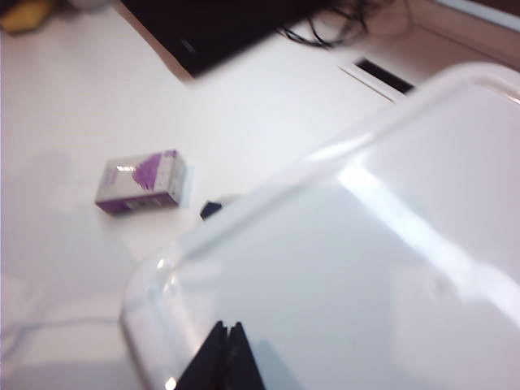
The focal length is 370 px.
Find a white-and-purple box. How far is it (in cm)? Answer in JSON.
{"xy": [138, 182], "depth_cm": 35.6}
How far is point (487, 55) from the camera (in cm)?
39.6
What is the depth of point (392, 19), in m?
0.471
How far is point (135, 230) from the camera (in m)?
0.359
